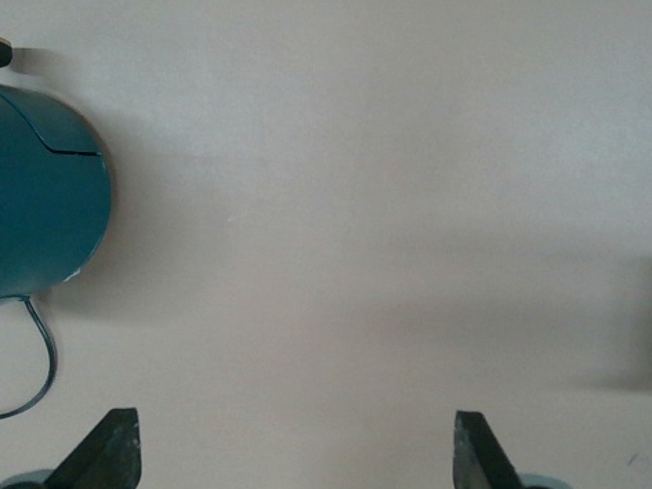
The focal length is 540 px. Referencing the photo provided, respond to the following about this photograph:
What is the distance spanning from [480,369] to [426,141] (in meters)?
0.28

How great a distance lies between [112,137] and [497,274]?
1.544ft

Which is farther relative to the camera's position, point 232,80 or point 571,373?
point 571,373

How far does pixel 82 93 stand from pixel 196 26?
0.15 m

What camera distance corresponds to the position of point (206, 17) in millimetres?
590

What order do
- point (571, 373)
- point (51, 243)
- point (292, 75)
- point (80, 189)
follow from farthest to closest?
1. point (571, 373)
2. point (292, 75)
3. point (80, 189)
4. point (51, 243)

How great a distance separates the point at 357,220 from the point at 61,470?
514mm

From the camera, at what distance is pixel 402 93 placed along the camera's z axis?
0.60 m

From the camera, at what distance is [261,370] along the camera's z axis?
2.106 ft

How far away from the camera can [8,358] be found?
644 millimetres

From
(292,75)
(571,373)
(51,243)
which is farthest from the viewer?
(571,373)

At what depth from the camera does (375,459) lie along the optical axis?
655 mm

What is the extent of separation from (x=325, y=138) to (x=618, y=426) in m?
0.49

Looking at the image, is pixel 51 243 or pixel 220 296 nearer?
pixel 51 243

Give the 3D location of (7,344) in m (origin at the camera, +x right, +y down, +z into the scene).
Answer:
(-0.382, 0.120, 0.642)

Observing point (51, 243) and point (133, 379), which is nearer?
point (51, 243)

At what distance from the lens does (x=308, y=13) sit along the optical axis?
0.59 metres

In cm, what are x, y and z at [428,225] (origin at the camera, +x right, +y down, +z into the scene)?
(11.9, -2.2, 61.7)

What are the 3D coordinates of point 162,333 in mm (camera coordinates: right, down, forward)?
(-194, 106, 638)

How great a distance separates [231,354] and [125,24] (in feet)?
1.29

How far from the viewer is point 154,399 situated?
2.128 ft

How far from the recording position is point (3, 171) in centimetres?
42.7

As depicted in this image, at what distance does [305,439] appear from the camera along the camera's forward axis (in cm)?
65.2
